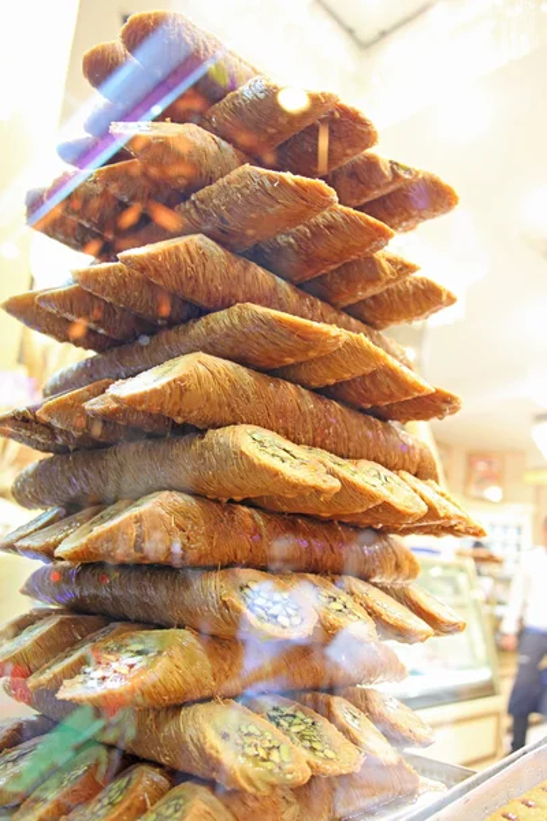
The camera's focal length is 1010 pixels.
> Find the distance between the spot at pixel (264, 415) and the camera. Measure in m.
About 0.450 m.
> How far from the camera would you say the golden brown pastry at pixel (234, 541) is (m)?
About 0.433 m.
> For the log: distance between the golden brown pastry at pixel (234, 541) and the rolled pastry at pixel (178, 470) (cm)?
About 3.9 cm.
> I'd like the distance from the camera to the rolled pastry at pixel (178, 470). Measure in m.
About 0.435 m.
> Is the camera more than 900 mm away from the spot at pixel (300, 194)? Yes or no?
No.
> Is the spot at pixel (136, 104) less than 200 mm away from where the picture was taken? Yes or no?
No.
